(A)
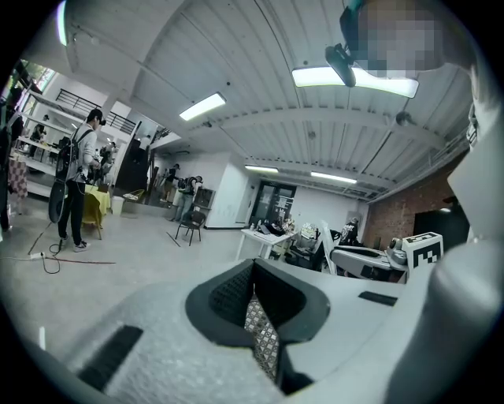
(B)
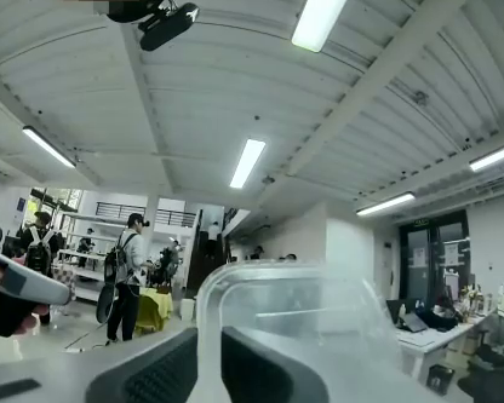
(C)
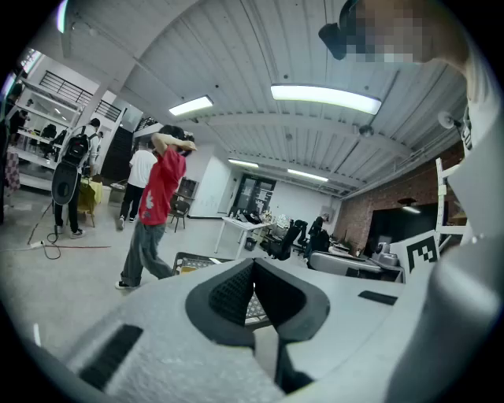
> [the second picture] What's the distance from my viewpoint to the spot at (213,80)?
about 171 cm
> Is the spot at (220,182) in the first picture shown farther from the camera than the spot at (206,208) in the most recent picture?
no
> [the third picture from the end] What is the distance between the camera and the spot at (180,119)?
about 261 cm
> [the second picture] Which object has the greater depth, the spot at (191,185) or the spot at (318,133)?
the spot at (191,185)
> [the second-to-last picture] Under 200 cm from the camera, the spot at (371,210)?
no
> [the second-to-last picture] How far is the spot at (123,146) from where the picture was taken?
about 248 cm
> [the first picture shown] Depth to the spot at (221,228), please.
about 433 cm
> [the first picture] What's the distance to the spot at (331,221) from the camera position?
about 384 cm
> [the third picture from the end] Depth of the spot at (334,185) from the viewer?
about 355 cm
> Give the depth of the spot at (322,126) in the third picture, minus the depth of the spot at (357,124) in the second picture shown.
-52 cm
